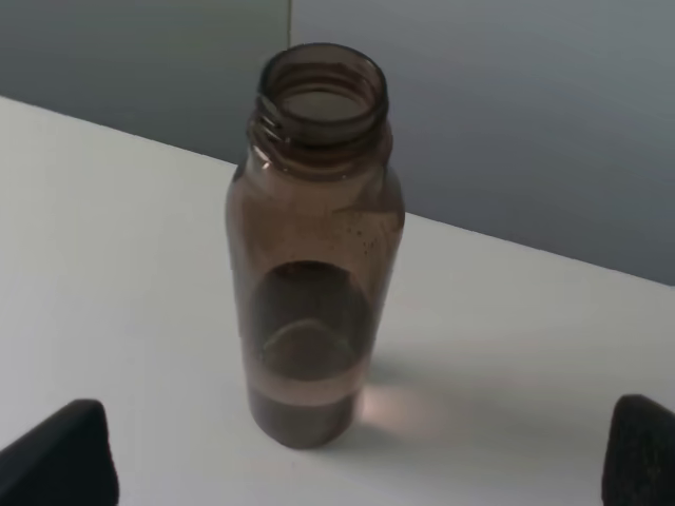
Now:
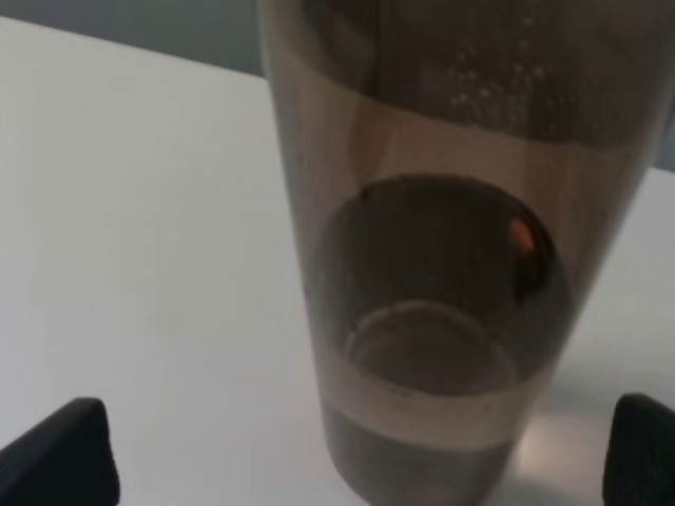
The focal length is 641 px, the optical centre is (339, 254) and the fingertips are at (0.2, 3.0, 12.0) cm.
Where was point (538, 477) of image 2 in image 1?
[373, 421]
